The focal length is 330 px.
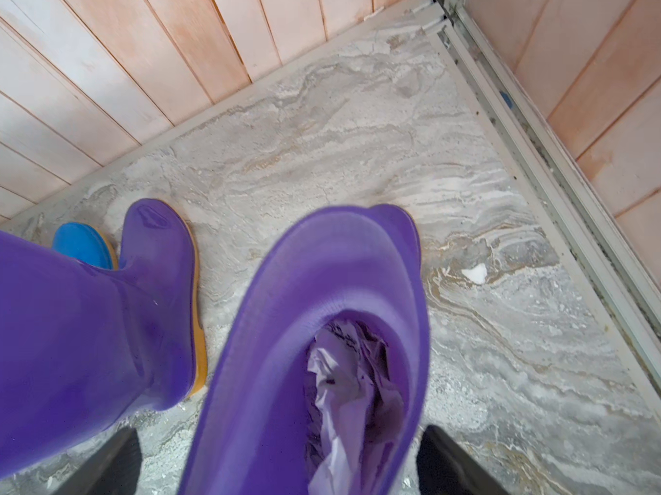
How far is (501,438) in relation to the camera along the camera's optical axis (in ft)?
1.011

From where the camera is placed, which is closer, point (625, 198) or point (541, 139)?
point (625, 198)

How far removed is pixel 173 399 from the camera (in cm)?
31.0

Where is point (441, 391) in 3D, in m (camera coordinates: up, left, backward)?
(-0.127, -0.101, -0.324)

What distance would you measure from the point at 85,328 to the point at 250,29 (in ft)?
1.233

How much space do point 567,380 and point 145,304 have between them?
1.284ft

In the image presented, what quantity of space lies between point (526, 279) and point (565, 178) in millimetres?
130

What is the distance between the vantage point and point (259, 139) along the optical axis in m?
0.431

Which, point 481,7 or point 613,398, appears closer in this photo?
point 613,398

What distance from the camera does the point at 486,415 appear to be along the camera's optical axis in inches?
12.36

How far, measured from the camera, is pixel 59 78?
0.363m

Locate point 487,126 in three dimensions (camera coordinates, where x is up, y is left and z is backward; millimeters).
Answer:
(124, -168, -398)

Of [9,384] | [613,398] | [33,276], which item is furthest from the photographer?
[613,398]

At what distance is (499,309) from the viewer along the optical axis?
0.336 metres

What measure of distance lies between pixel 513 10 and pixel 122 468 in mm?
496

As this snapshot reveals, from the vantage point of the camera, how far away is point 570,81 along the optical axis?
1.203 feet

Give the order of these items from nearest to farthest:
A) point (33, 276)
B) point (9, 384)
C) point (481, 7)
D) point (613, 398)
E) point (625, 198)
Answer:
point (9, 384)
point (33, 276)
point (613, 398)
point (625, 198)
point (481, 7)

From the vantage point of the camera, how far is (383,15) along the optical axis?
46.0 cm

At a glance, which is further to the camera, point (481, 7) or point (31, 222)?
point (31, 222)

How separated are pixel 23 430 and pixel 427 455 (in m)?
0.200

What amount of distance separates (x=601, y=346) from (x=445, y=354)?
0.123 m

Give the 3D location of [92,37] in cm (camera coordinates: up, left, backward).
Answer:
(22.5, 27.3, -34.5)

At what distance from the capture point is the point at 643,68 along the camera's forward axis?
301 millimetres
